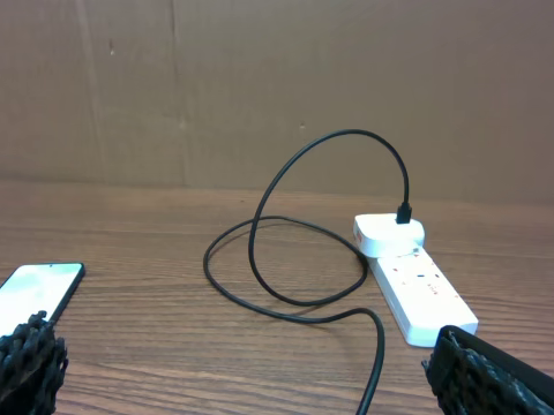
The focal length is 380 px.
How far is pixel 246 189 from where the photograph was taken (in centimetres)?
63.2

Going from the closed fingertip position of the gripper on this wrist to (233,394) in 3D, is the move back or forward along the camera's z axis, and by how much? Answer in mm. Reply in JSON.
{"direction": "forward", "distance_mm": 188}

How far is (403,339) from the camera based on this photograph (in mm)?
340

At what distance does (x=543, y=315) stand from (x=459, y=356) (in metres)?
0.370

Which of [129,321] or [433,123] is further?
[433,123]

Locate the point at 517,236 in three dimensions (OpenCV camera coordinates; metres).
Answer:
(0.318, 0.039, 0.514)

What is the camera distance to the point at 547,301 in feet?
1.302

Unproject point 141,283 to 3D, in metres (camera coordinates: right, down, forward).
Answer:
(-0.147, 0.082, 0.397)

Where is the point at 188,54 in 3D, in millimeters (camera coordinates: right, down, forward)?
(-131, -226, 543)

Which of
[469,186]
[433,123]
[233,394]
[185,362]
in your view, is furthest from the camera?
[469,186]

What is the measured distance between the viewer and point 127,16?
523mm

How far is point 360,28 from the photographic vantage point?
517mm

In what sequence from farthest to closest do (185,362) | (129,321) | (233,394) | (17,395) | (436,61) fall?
(436,61) → (129,321) → (185,362) → (233,394) → (17,395)

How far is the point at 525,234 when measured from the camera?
1.711 feet

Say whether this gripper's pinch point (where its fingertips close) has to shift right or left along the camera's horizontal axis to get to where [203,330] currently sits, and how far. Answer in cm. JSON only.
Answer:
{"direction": "left", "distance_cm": 6.1}

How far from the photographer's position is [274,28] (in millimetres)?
522

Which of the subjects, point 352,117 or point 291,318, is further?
point 352,117

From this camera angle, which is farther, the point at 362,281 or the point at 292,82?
the point at 292,82

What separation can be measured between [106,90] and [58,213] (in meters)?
0.206

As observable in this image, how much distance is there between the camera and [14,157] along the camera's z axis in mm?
631

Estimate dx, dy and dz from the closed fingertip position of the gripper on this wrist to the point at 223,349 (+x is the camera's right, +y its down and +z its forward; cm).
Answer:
(-4.0, 8.8, 22.6)

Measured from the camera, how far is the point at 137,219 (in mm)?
523

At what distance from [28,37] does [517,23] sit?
695 millimetres

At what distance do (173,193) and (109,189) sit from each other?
0.376 ft

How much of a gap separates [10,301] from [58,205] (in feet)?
0.795

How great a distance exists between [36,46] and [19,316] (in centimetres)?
43.1

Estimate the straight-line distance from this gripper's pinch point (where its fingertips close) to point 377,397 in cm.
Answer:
23.6
